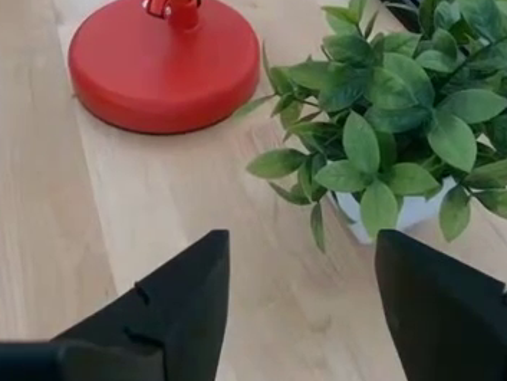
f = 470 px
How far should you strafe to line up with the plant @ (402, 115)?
I'd say 47 mm to the right.
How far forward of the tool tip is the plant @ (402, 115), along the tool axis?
82 mm in the pointing direction.
